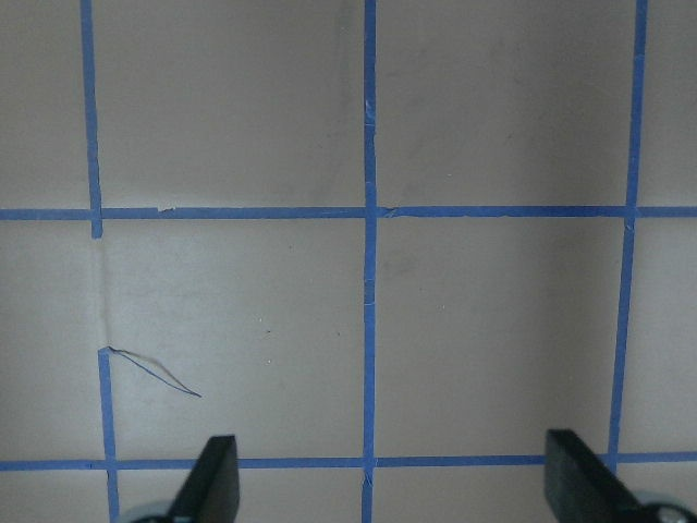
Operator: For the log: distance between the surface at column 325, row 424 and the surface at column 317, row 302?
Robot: Approx. 120 millimeters.
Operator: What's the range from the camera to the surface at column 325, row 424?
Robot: Approx. 486 millimeters.
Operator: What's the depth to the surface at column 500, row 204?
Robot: Approx. 462 millimeters.
